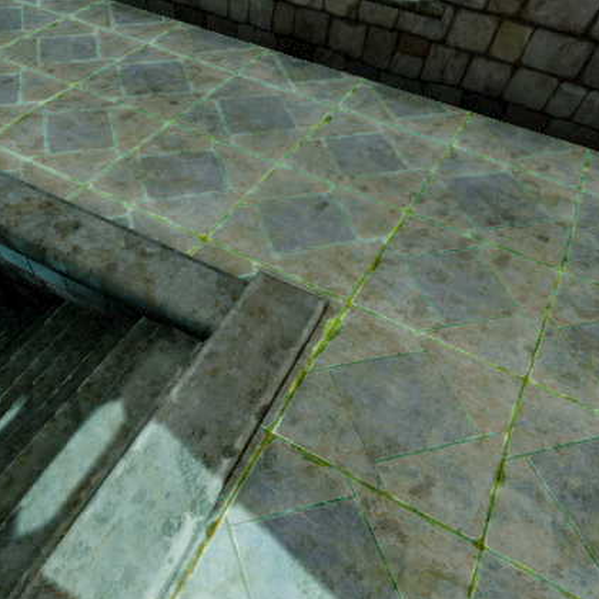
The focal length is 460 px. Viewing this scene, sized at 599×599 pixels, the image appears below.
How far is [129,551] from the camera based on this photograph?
6.68 feet

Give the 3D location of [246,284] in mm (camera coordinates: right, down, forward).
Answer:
(-399, -95, 3292)

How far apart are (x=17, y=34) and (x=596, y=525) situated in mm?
7105

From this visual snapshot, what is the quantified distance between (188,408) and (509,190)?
3.61 m

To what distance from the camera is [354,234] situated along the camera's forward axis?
3.93 meters

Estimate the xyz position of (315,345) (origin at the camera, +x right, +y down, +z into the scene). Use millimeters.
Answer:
(97, 330, 3148)

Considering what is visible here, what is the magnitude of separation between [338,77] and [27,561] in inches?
216

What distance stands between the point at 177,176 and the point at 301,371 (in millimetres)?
2206

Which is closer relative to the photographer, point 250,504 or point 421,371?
point 250,504

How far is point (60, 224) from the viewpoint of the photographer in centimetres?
340

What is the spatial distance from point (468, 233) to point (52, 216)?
3.39 m

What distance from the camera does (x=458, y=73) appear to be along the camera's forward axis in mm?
5247

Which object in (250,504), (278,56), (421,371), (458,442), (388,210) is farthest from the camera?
(278,56)

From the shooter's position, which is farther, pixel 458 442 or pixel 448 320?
pixel 448 320

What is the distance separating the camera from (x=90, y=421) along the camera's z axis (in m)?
2.60

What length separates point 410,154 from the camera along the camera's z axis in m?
4.77

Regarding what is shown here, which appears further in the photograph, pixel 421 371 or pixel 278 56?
pixel 278 56

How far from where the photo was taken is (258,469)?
252 centimetres

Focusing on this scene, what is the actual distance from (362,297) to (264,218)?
1079 millimetres

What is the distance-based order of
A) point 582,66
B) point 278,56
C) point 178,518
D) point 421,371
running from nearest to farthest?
point 178,518, point 421,371, point 582,66, point 278,56

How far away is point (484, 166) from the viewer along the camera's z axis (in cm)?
481

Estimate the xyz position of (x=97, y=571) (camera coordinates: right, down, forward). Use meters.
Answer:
(-0.97, 1.31, 1.96)

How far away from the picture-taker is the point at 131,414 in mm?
2676
